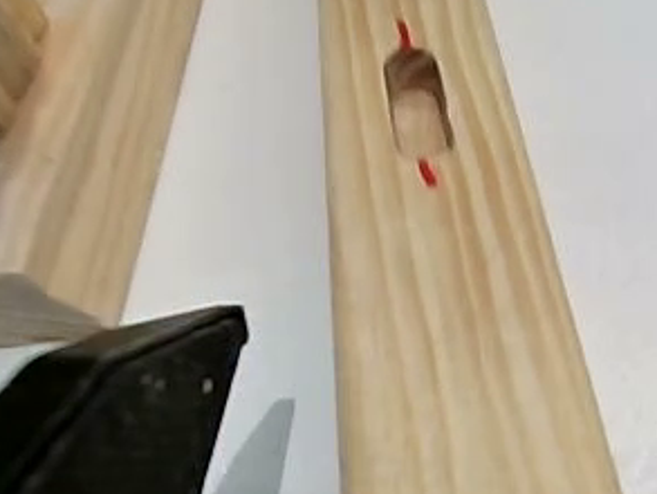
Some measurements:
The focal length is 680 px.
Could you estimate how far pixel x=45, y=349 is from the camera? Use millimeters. approx. 141 mm
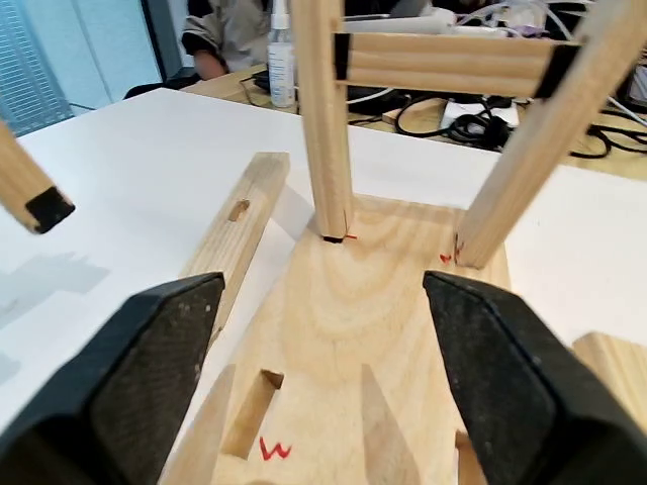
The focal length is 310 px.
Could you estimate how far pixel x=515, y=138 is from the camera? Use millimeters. approx. 168 mm
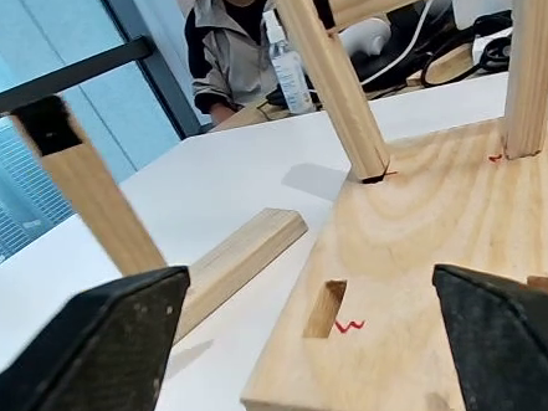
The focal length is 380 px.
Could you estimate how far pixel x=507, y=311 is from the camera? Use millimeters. approx. 62 mm
